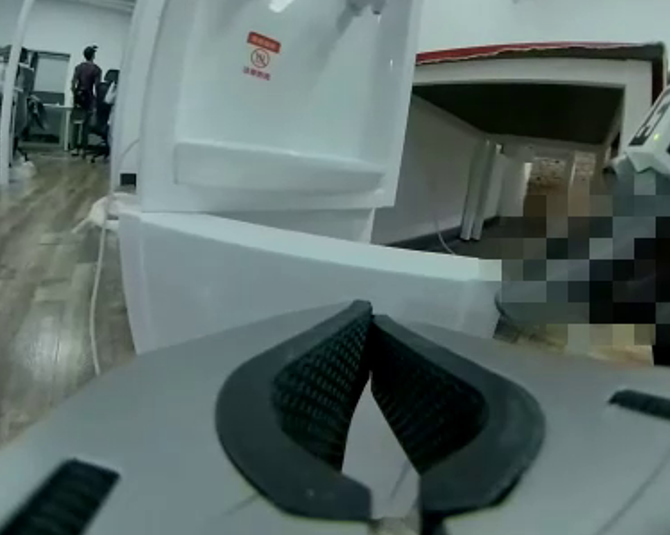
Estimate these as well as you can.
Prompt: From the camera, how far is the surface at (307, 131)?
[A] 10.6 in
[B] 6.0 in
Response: A

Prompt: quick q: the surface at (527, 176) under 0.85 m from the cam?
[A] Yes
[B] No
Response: B

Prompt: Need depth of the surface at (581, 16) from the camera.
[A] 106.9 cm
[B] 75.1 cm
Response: A

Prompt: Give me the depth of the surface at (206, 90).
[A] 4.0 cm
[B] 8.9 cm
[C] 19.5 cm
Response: C

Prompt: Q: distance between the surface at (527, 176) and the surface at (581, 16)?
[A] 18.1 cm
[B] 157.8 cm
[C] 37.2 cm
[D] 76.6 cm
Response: B

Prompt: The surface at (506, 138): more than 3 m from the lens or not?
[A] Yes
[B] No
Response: B

